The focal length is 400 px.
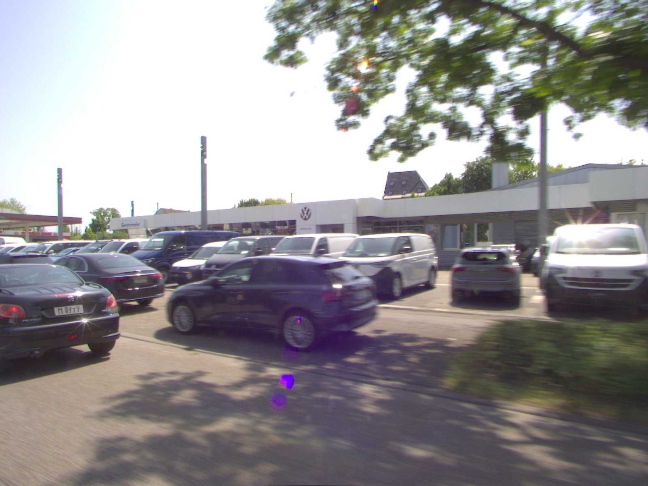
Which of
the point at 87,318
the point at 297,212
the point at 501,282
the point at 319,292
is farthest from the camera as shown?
the point at 297,212

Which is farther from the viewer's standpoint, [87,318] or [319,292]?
[319,292]

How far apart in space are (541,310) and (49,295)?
9.98 metres

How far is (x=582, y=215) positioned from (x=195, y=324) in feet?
71.3

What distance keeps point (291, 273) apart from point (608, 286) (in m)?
6.68

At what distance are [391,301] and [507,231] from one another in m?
15.5

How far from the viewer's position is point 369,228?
28482 mm

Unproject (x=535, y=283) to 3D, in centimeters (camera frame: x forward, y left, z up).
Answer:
(1546, -808, -150)

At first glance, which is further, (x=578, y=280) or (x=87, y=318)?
(x=578, y=280)

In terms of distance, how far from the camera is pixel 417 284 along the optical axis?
42.1ft

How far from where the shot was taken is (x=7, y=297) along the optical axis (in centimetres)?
460

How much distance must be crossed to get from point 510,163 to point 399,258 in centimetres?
443

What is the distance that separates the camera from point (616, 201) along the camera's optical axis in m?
16.0

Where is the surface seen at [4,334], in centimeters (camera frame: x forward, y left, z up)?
(468, 387, -107)

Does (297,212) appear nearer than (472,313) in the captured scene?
No

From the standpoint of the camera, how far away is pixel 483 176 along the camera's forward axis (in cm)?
6599

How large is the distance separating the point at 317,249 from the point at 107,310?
8.99 m

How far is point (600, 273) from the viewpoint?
8356 mm

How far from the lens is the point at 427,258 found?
13682 mm

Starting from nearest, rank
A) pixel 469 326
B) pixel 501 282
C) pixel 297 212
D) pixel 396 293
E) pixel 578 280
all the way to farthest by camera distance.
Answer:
pixel 469 326 < pixel 578 280 < pixel 501 282 < pixel 396 293 < pixel 297 212

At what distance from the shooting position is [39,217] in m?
54.5

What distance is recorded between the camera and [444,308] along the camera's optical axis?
10.2 meters

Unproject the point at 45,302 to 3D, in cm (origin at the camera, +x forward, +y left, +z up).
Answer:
(458, 328, -68)
